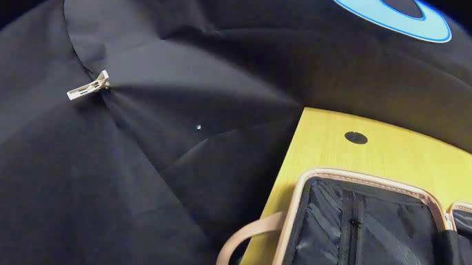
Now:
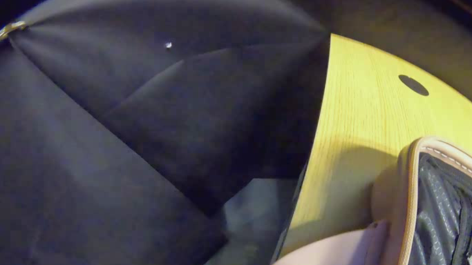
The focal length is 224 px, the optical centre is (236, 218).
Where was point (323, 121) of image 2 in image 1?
[282, 174]
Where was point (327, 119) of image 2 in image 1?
[285, 173]
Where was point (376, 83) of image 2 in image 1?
[323, 141]
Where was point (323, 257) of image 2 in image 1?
[267, 222]
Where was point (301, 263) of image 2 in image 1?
[258, 224]
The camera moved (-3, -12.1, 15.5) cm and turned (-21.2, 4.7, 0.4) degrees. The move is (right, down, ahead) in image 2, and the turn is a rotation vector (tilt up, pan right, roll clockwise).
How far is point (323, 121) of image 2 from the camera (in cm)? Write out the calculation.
Match in image 1: (282, 174)
Lens distortion: too large to triangulate
Depth by eye: about 17.8 cm
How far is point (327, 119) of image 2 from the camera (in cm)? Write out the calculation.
Match in image 1: (285, 173)
Lens distortion: too large to triangulate
Depth by eye: about 17.9 cm
